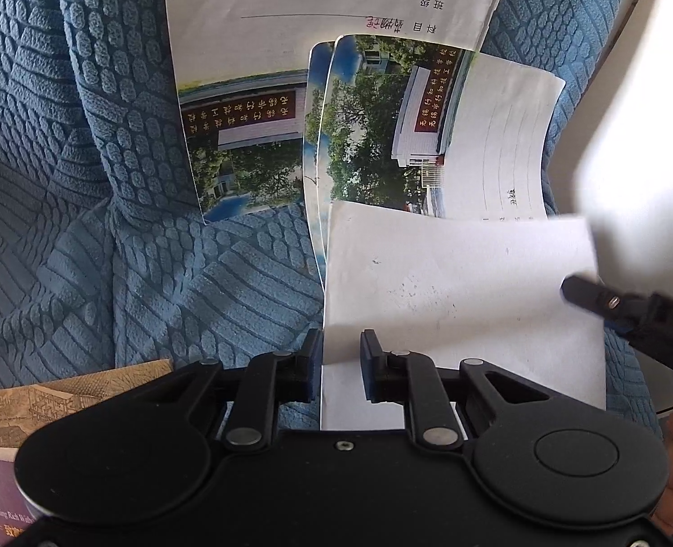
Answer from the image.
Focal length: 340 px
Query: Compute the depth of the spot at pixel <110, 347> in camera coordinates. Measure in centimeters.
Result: Approx. 15.3 cm
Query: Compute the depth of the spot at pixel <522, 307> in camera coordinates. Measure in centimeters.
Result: Approx. 18.8 cm
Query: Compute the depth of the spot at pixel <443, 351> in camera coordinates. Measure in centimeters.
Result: Approx. 17.2 cm
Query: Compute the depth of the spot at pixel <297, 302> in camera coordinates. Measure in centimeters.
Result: Approx. 18.2 cm
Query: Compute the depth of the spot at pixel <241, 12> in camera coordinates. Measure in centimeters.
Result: Approx. 11.4 cm
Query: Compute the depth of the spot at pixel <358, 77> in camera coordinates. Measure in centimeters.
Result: Approx. 16.0 cm
